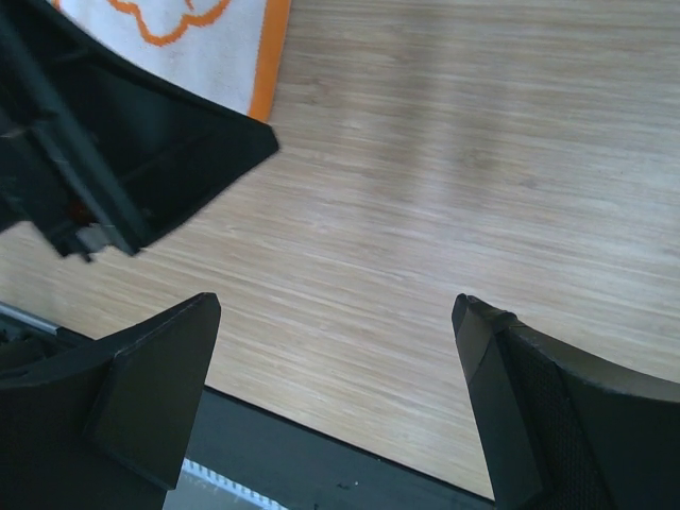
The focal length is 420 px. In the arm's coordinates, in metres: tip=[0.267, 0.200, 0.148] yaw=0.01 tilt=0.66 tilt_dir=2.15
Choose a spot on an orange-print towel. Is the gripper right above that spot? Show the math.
Orange-print towel: pixel (218, 48)
Spot straight below the gripper: (419, 220)
Gap right in the picture: about -0.143 m
Gap up in the picture: about 0.107 m
Picture right, in the arm's axes = (cos(yaw), sin(yaw)) = (cos(0.01), sin(0.01)) = (1.000, 0.010)
Picture up, in the arm's axes = (-sin(yaw), cos(yaw)) = (-0.010, 1.000)
Move = gap right * picture right + gap up * picture up = -0.143 * (1.000, 0.010) + 0.107 * (-0.010, 1.000) = (-0.144, 0.106) m
Target = tip + move = (0.267, 0.200) + (-0.144, 0.106) = (0.123, 0.306) m
Distance to move = sqrt((-0.144)^2 + 0.106^2) = 0.179 m
Lined up (within 0.02 m)? 0.179 >= 0.02, so no
